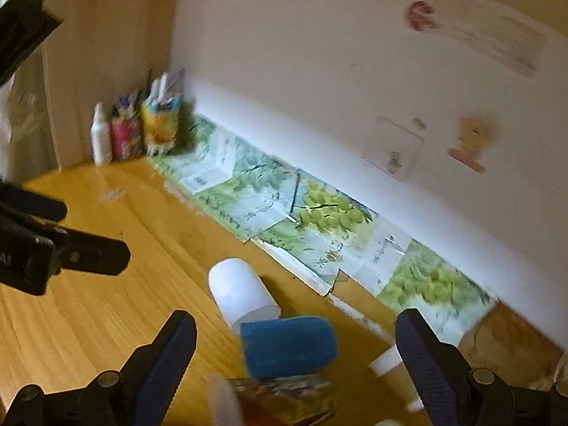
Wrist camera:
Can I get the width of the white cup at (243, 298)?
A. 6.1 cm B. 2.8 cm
A. 6.1 cm
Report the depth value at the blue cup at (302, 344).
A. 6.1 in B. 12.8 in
B. 12.8 in
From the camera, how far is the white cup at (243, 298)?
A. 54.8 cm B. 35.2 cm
B. 35.2 cm
